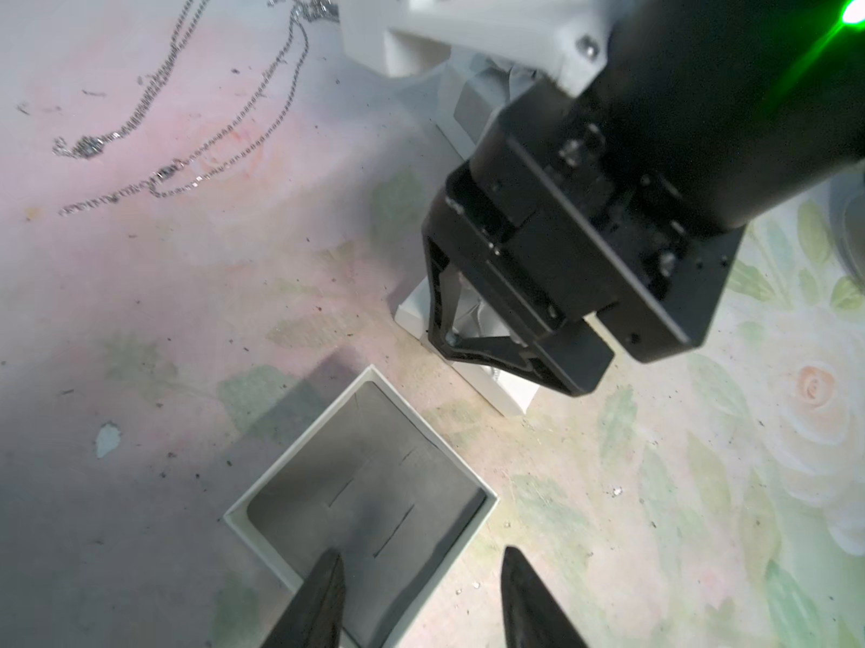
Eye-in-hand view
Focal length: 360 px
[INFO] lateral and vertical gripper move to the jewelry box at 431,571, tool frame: 0.4 centimeters to the right / 4.1 centimeters down
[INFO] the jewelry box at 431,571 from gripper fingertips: 4.7 centimeters
